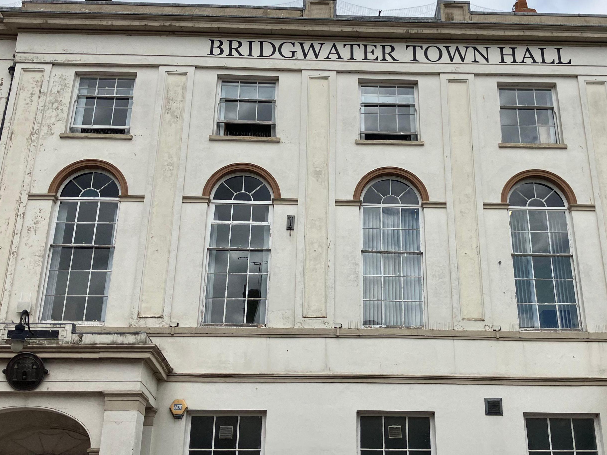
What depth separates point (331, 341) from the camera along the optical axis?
14.2 m

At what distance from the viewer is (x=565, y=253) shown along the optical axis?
49.0ft

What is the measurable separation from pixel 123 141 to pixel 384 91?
5.71 metres

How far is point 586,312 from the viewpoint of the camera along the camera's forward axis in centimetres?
1427

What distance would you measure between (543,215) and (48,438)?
10.4m

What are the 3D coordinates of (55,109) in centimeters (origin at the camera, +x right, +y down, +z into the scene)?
(-522, -250, 1637)

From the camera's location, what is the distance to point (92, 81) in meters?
17.0

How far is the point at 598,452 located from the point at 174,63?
11.6 meters

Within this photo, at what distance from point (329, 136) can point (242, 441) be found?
6.38 metres

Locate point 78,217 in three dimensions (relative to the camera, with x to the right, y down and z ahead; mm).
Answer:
(-4486, -206, 15565)

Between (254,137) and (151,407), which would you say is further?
(254,137)

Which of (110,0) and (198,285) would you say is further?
(110,0)

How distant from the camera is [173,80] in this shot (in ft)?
54.3

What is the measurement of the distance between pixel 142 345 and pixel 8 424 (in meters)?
3.26

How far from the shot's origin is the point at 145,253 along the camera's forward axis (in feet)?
48.9

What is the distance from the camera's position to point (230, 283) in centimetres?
1491

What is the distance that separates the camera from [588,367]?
13.8 metres

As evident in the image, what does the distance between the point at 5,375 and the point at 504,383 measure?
27.9ft

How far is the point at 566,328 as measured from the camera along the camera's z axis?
14.3m

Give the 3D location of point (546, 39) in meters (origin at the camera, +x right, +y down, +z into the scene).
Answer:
(5.46, -4.22, 16.62)

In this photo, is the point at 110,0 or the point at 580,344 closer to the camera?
the point at 580,344
